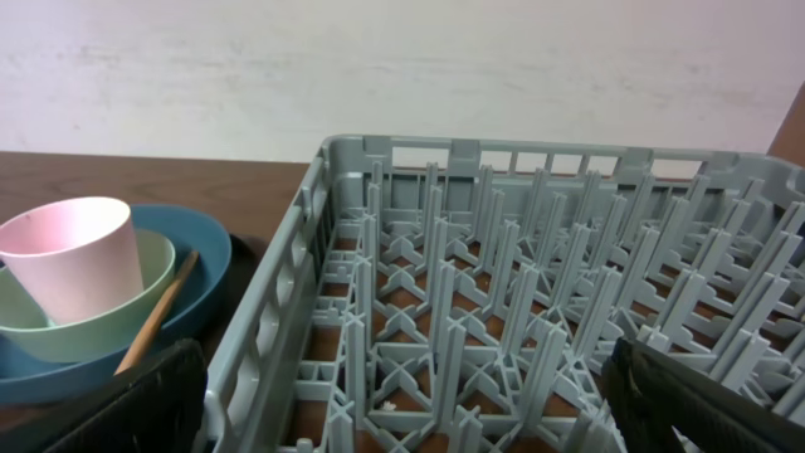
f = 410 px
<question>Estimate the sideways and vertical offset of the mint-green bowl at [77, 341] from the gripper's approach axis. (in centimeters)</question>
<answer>Left by 21.0 cm, then down by 10.7 cm.</answer>
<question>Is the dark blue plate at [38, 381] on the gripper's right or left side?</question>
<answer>Left.</answer>
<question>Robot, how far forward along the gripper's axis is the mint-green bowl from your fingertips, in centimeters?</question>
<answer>~13.4 cm.</answer>
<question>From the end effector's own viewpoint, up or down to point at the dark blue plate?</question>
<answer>Down.</answer>
